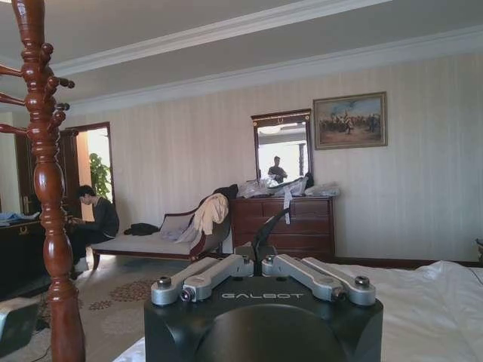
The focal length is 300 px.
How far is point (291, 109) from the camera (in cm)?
371.0
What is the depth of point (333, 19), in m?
2.677
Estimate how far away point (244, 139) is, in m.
3.941
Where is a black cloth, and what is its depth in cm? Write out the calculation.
Position in the image: (106, 220)
Endpoints: (97, 231), (105, 199)
Span in the image = √((105 - 97)² + (231 - 199)²) = 33 px
True span ≈ 43.5 cm
Distance from the camera = focal length × true span / span in the image = 300 × 43.5 / 33 = 395.5 cm
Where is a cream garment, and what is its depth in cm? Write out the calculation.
Position in the image: (212, 211)
Endpoints: (198, 229), (225, 197)
Span in the image = √((225 - 198)² + (229 - 197)²) = 42 px
True span ≈ 47.9 cm
Distance from the camera = focal length × true span / span in the image = 300 × 47.9 / 42 = 342.1 cm
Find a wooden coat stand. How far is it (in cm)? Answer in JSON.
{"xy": [47, 115], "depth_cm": 94.0}
